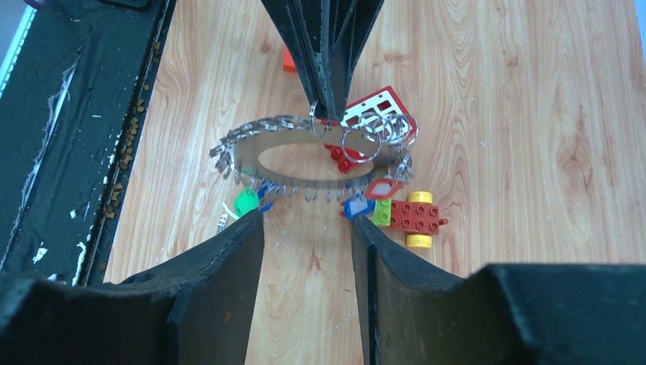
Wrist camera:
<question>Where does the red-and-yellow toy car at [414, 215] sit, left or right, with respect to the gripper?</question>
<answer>Right</answer>
